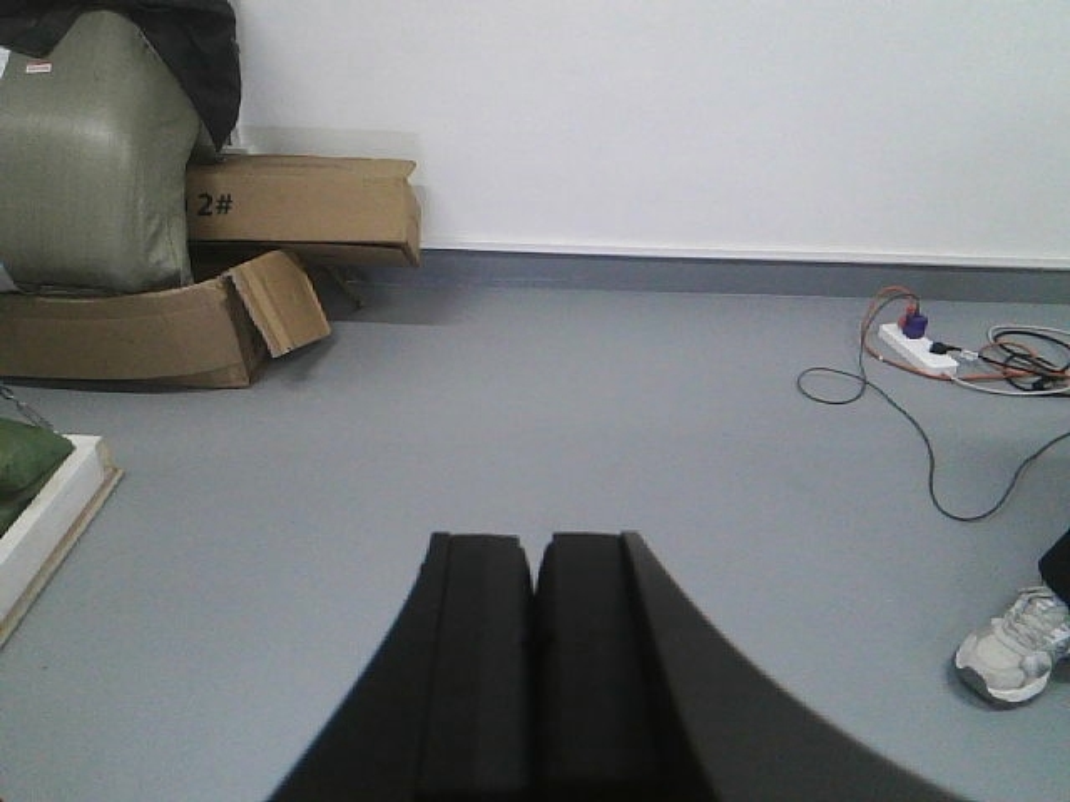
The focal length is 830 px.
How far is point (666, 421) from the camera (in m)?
1.770
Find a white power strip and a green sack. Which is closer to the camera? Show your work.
White power strip: pixel (915, 351), depth ≈ 199.7 cm
Green sack: pixel (30, 450), depth ≈ 139.1 cm
Comparison: 139.1 < 199.7
Closer: green sack
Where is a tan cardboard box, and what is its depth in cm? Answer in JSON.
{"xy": [328, 209], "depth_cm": 190.0}
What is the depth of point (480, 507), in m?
1.523
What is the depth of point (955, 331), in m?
2.149
